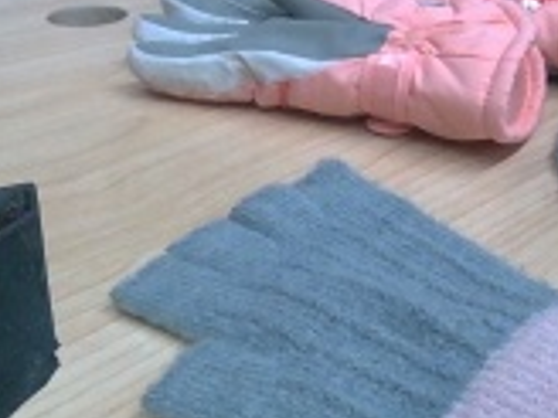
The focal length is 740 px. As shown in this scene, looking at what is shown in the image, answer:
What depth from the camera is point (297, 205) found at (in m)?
0.239

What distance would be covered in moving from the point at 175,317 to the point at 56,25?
0.313 metres

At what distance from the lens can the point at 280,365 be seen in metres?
0.182

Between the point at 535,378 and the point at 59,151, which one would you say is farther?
the point at 59,151

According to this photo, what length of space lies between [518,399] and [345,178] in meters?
0.112

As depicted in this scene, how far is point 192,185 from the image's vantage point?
28.2 centimetres

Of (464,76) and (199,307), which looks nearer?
(199,307)

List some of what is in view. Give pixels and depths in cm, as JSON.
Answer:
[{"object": "matching glove", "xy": [433, 358], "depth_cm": 17.9}]

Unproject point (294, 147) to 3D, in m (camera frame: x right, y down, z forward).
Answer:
(0.007, -0.026, 0.309)

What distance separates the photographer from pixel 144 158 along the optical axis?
301 mm

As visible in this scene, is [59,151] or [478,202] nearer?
[478,202]

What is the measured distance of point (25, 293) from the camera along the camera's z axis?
91mm

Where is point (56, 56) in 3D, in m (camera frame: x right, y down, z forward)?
(-0.121, -0.084, 0.412)

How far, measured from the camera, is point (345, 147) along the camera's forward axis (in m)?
0.309

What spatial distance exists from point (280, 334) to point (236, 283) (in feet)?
0.089

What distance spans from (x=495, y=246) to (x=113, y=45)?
0.887 ft

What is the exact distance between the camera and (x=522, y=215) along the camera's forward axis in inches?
10.24

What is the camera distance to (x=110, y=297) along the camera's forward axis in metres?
0.222
